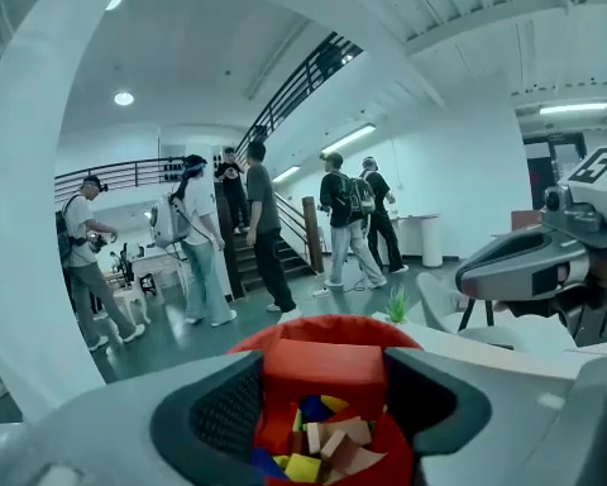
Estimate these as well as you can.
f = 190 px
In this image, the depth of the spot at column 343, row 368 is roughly 0.08 meters.
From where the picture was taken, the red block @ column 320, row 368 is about 0.08 meters away.
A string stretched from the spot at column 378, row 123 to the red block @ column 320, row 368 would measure 3.91 meters.
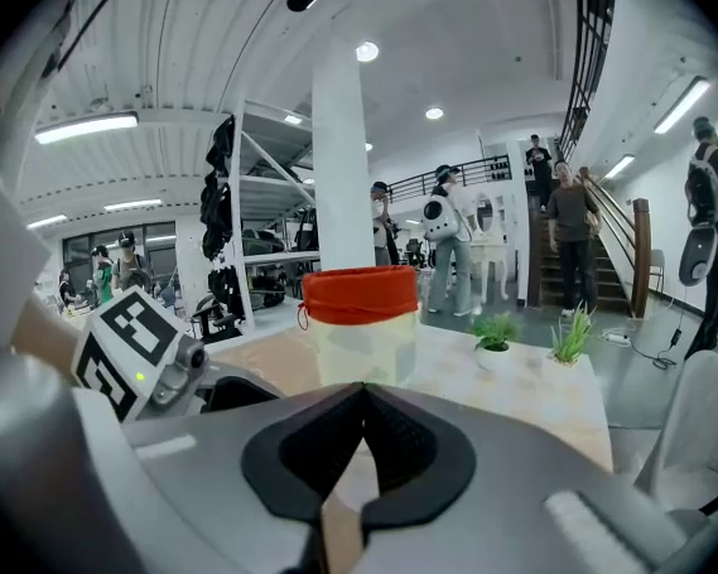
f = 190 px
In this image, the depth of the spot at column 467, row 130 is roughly 4.60 meters.
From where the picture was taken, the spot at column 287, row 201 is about 1.32 meters away.
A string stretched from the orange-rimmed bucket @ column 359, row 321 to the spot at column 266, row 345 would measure 0.36 meters.
